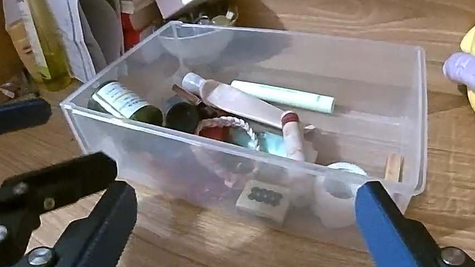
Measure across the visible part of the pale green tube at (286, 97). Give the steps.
True size ≈ 9.5 cm
Edges: (240, 90), (334, 105)
Size in pixels = sqrt((334 - 240)^2 + (105 - 90)^2) = 95 px
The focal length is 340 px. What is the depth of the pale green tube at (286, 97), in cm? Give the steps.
Depth = focal length * true size / size in pixels = 340 * 9.5 / 95 = 34.0 cm
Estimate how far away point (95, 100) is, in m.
0.258
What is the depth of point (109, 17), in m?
0.391
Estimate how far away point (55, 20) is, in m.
0.396
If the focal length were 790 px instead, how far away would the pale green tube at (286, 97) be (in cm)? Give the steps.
Depth = focal length * true size / size in pixels = 790 * 9.5 / 95 = 79.0 cm
